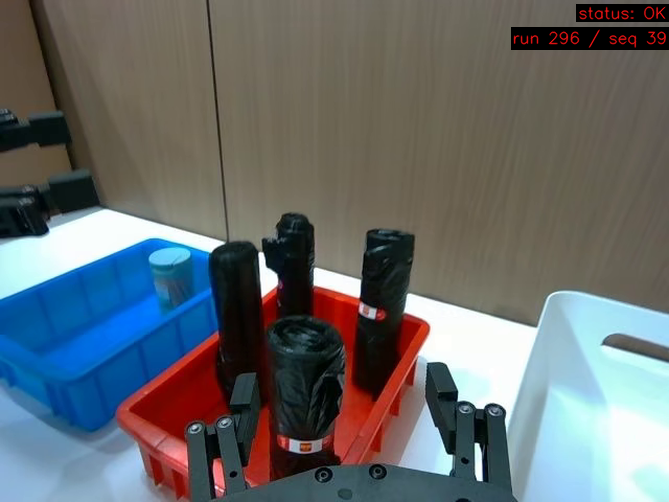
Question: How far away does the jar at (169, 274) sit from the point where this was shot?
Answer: The jar at (169, 274) appears at a camera distance of 48.7 centimetres.

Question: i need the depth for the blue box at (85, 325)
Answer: The distance between the lens and the blue box at (85, 325) is 49.9 centimetres.

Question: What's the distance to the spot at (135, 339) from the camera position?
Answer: Looking through the camera, the spot at (135, 339) is about 37.8 centimetres away.

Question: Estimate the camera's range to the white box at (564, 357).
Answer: Relative to the camera, the white box at (564, 357) sits at a depth of 41.4 centimetres.

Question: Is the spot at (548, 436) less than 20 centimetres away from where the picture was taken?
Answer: No.

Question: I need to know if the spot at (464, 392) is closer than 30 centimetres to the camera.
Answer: No.

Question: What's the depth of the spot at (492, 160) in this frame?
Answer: Judging by eye, the spot at (492, 160) is 48.8 centimetres from the camera.

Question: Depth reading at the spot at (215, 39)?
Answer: The spot at (215, 39) lies at roughly 59.2 centimetres from the camera.

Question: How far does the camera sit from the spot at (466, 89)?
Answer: Relative to the camera, the spot at (466, 89) sits at a depth of 47.1 centimetres.

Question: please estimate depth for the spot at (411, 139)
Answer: From the lens, the spot at (411, 139) is about 52.2 centimetres away.

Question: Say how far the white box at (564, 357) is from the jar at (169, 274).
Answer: The 3D distance between the white box at (564, 357) and the jar at (169, 274) comes to 44.2 centimetres.

